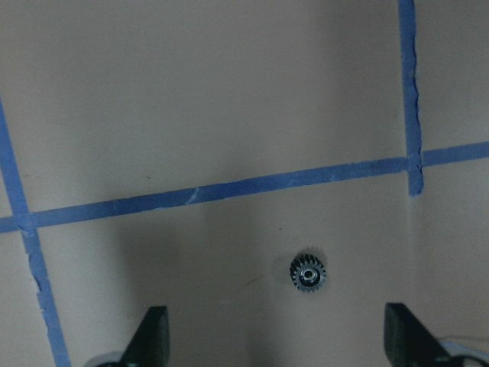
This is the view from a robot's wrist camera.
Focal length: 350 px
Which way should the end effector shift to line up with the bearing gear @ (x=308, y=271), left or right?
right
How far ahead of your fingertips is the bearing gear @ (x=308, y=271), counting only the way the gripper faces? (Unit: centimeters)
6.8 cm
